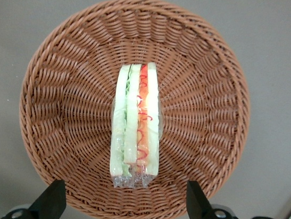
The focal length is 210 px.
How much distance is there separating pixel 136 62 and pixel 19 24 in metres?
0.177

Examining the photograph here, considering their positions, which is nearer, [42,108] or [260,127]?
[42,108]

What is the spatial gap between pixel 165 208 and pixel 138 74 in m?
0.186

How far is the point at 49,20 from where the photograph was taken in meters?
0.296

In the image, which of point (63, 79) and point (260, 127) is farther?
point (260, 127)

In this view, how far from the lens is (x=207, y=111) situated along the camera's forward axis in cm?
30.6

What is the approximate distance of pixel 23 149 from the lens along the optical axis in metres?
0.316

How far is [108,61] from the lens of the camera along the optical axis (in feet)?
0.959

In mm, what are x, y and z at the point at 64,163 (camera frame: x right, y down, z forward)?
(-117, 78, 291)

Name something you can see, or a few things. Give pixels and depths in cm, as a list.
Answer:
- sandwich [135, 126]: 21.7 cm
- basket [67, 94]: 29.7 cm

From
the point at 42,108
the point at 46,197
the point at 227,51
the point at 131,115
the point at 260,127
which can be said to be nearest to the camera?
the point at 46,197

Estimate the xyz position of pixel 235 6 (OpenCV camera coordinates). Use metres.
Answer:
(0.129, -0.148, 0.302)

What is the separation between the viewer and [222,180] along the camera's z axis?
270 millimetres

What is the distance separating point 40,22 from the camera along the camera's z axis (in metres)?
0.296

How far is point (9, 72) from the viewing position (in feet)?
0.993

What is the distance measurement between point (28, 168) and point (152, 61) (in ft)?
0.831

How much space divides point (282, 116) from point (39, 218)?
0.350 m

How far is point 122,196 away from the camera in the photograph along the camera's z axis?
301 millimetres
